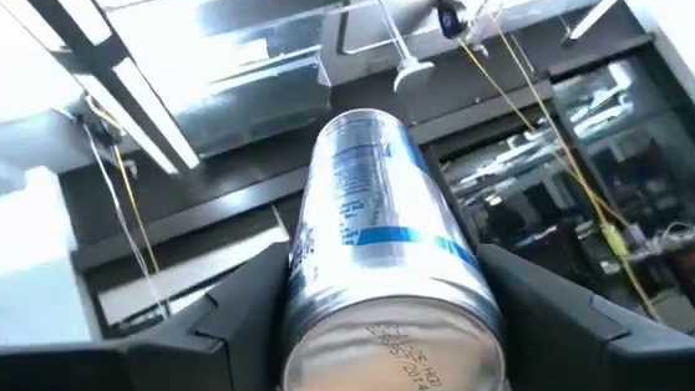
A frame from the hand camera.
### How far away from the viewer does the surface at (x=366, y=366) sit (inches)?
3.1 in

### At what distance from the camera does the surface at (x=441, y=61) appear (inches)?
156.9 in

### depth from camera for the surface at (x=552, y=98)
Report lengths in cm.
401.2 cm

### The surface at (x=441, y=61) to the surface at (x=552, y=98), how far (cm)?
119.5 cm

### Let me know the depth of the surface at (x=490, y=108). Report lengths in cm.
387.2 cm

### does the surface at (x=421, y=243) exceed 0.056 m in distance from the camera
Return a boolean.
true

